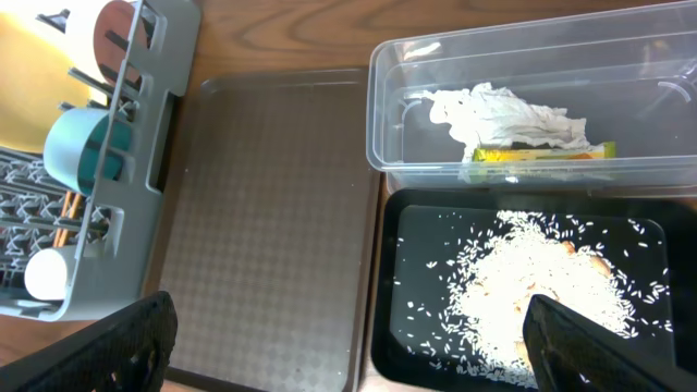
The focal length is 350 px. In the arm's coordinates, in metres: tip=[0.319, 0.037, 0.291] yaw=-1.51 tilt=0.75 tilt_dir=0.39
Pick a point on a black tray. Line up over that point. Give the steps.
Black tray: pixel (667, 218)
Spot straight below the gripper: (429, 301)
Error right in the picture ~ 0.220 m
Error up in the picture ~ 0.076 m
Picture right, in the arm's axes = (cos(yaw), sin(yaw)) = (cos(-1.51), sin(-1.51)) = (0.061, -0.998)
Picture up, in the arm's axes = (-sin(yaw), cos(yaw)) = (0.998, 0.061)
Move = error right * picture right + error up * picture up = 0.220 * (0.061, -0.998) + 0.076 * (0.998, 0.061) = (0.089, -0.215) m
New position = tip + move = (0.319, 0.037) + (0.089, -0.215) = (0.408, -0.178) m
Distance to move = sqrt(0.089**2 + (-0.215)**2) = 0.233 m
Lined up already (within 0.02 m)? 0.233 >= 0.02, so no
